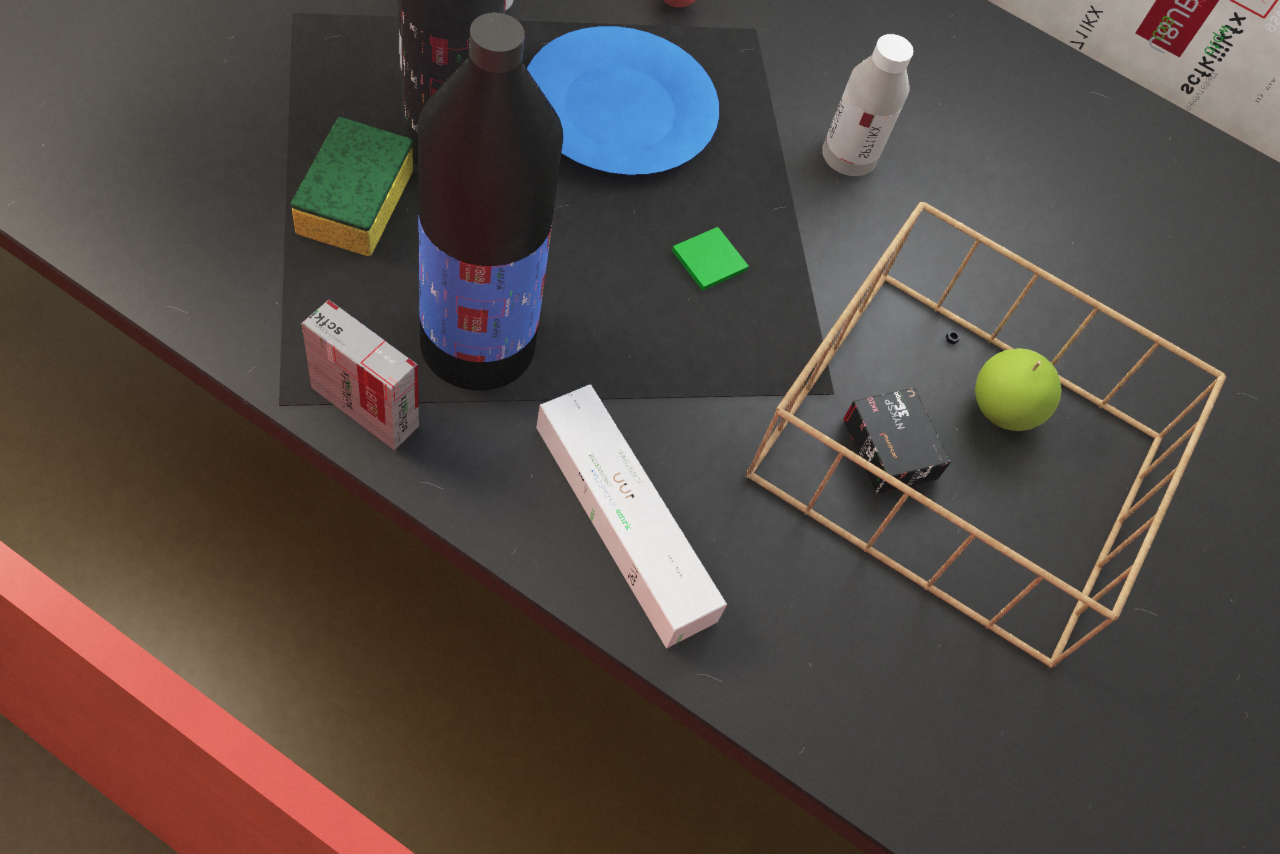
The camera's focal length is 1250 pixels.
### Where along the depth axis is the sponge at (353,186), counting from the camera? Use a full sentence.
From the lens, the sponge at (353,186) is about 38.0 inches away.

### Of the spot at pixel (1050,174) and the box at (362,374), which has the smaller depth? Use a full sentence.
Of the spot at pixel (1050,174) and the box at (362,374), the one in front from the camera's view is the box at (362,374).

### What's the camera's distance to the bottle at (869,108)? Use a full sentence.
Relative to the camera, the bottle at (869,108) sits at a depth of 40.6 inches.

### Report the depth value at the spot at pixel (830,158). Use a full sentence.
The camera sees the spot at pixel (830,158) at a depth of 43.2 inches.

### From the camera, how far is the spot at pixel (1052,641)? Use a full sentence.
Relative to the camera, the spot at pixel (1052,641) sits at a depth of 35.6 inches.

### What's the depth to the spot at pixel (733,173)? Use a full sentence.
The estimated depth of the spot at pixel (733,173) from the camera is 42.5 inches.

